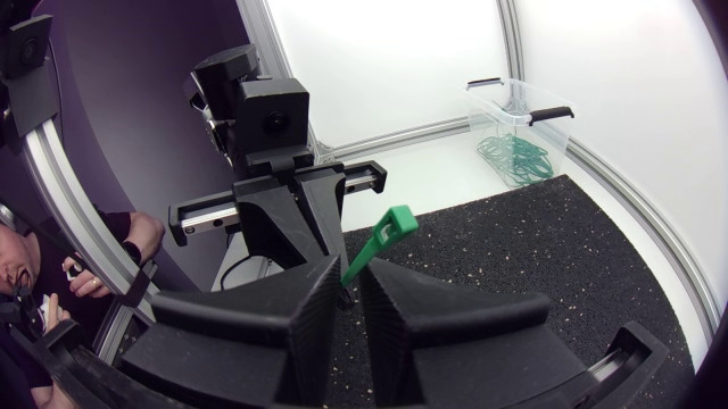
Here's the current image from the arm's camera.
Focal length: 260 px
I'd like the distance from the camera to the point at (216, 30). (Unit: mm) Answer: 1991 mm.
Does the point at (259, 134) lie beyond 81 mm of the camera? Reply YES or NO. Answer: YES.
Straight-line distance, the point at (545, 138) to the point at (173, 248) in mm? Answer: 1708 mm.
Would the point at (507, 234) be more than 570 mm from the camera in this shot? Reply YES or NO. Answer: NO.
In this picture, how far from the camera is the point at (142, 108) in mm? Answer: 1140 mm.
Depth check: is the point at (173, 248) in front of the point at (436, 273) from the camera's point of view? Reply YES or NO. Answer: NO.
